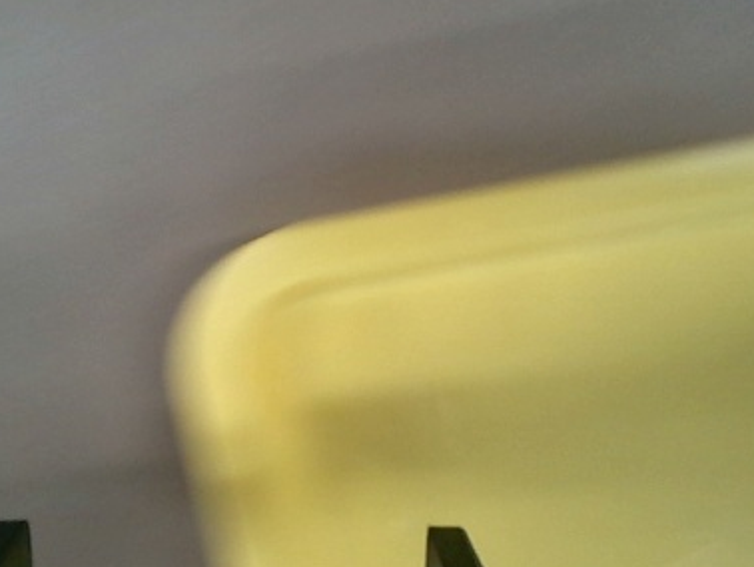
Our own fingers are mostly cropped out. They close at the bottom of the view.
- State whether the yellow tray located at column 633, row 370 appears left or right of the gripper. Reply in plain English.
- Compared with the jaws, the yellow tray is off to the right.
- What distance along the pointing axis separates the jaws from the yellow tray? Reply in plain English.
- Depth-wise, along the approach, the yellow tray lies in front of the fingers by 0.06 meters.
